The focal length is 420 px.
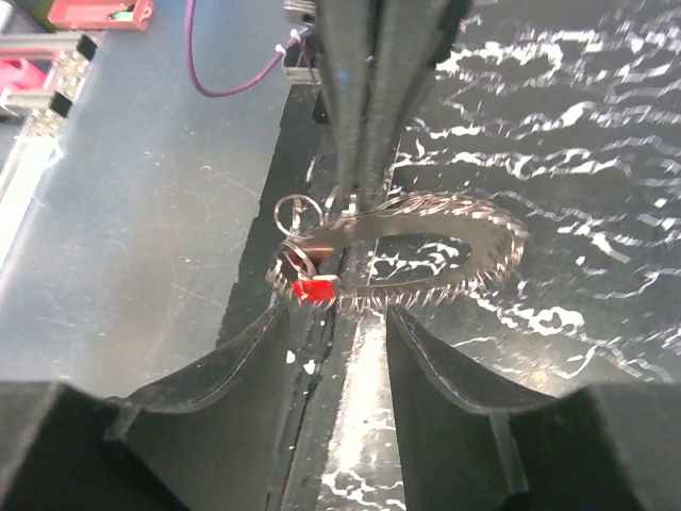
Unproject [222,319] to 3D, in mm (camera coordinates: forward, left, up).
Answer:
(470, 133, -68)

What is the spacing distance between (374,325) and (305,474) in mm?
159

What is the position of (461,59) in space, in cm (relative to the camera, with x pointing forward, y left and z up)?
(48.7, -14.1, 23.6)

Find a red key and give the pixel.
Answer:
(314, 289)

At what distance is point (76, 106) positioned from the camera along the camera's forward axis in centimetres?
65.3

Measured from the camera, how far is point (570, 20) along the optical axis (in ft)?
1.518

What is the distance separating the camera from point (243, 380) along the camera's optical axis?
0.084m

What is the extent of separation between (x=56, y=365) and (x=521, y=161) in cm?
59.7

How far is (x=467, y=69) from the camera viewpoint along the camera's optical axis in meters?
0.480

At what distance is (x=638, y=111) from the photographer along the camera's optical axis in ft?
1.356

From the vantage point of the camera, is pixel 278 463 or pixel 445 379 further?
pixel 278 463

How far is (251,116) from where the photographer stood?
1.790 feet

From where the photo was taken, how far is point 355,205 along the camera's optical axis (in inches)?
6.58

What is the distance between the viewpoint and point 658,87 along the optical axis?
0.415m

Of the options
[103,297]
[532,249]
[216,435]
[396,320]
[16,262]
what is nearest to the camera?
[216,435]

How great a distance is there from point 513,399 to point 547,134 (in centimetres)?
43.6

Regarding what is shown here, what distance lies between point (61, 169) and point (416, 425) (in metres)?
0.703

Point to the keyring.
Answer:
[420, 285]

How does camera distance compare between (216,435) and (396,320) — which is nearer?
(216,435)
